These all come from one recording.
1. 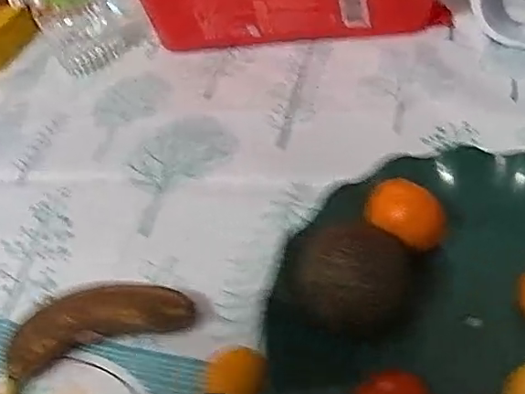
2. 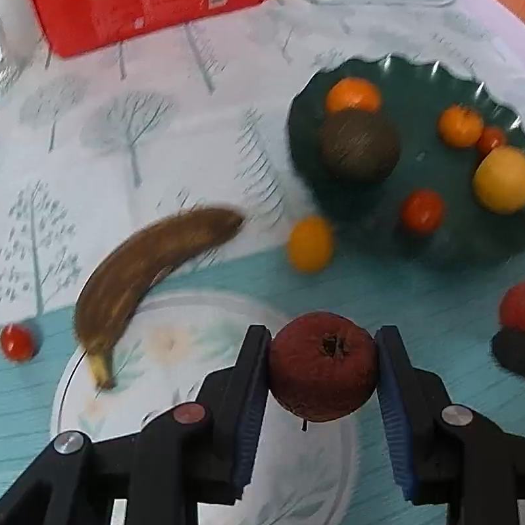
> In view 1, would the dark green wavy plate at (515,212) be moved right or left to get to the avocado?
left
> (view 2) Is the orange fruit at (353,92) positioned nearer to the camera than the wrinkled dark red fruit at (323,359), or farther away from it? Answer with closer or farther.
farther
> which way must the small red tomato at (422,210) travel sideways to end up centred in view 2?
left
